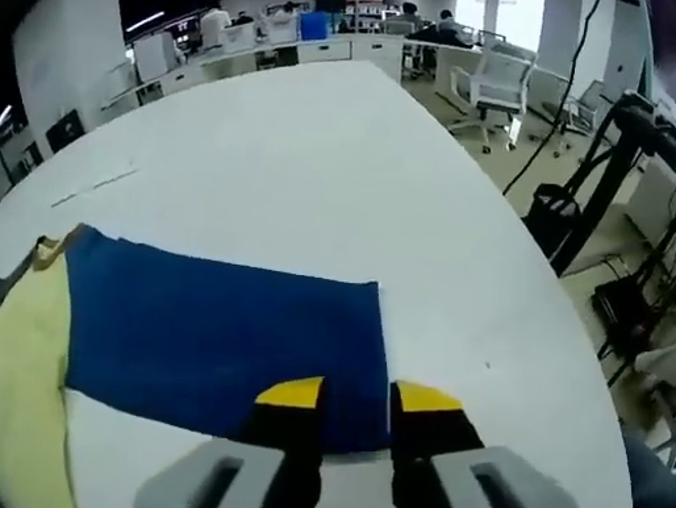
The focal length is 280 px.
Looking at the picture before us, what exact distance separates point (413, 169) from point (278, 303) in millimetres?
195

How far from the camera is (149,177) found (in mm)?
317

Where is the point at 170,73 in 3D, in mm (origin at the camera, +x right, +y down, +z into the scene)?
(-1346, -1414, 1541)

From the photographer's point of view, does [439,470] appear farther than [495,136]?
No

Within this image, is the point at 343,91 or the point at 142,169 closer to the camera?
the point at 142,169

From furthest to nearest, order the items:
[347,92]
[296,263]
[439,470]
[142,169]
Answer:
1. [347,92]
2. [142,169]
3. [296,263]
4. [439,470]

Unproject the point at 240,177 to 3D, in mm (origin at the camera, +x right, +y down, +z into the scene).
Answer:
(-107, -83, 281)

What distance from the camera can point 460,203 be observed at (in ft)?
0.752

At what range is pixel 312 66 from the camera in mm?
687

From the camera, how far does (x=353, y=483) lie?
0.099m

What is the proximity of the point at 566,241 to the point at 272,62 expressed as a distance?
191.50 inches

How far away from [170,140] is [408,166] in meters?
0.415

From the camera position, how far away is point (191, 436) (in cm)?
11.4

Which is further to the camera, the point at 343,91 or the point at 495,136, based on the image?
the point at 495,136

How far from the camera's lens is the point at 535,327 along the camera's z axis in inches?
5.65

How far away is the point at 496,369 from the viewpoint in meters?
0.130

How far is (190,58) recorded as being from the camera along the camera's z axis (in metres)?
1.964

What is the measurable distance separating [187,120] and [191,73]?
180.4cm

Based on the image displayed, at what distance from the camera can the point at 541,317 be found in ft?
0.482

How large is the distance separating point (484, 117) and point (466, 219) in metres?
2.260

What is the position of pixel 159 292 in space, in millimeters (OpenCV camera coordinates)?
(-133, 29, 175)

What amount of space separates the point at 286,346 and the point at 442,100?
3329 mm

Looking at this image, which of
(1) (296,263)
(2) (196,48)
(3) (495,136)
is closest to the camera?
(1) (296,263)
